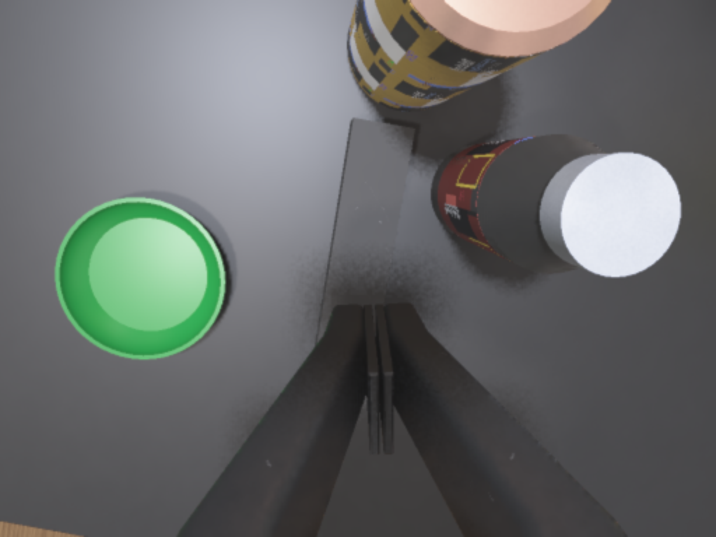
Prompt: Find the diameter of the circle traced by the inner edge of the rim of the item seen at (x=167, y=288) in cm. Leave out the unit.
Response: 6.5

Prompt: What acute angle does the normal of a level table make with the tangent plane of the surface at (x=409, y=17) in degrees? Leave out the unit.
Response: 0

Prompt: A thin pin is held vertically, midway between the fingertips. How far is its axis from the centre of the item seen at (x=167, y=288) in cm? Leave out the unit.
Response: 8.9

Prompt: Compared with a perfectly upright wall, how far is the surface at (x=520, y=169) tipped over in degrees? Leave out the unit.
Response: 19

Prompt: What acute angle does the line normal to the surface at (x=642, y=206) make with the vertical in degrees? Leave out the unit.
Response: 0

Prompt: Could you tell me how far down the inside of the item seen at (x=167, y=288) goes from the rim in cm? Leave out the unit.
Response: 1.1

